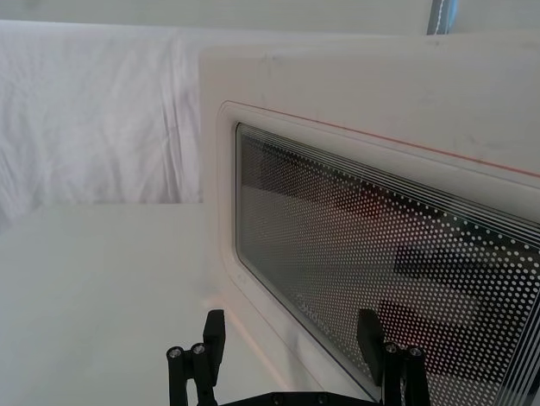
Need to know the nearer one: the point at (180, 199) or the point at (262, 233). point at (262, 233)
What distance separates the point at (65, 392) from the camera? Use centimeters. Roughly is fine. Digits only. 27
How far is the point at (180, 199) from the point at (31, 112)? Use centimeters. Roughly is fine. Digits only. 30
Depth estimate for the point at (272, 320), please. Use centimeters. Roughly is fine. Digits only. 27
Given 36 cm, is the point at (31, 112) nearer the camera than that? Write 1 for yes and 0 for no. 0
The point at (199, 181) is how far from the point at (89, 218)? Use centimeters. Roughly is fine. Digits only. 21
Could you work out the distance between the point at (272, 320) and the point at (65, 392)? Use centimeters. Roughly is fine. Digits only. 18
